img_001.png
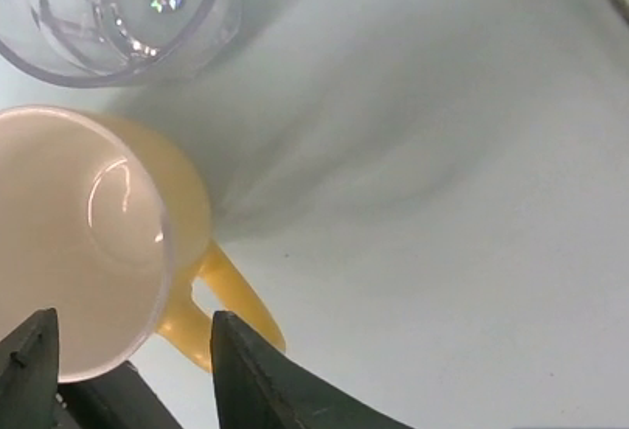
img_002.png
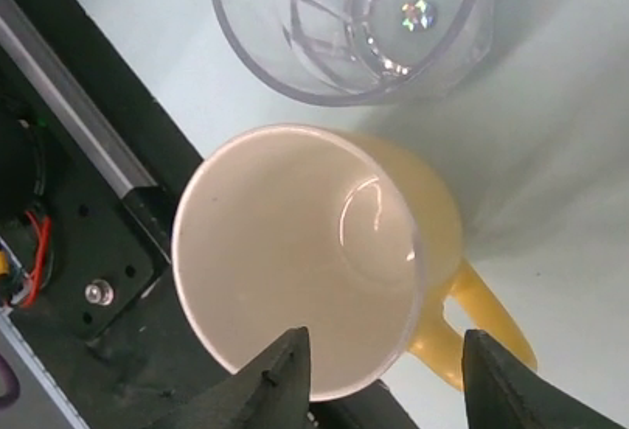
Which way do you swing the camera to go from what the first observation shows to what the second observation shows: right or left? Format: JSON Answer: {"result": "left"}
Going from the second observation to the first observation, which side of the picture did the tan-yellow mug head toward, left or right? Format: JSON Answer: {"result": "left"}
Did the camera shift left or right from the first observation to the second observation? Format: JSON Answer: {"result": "left"}
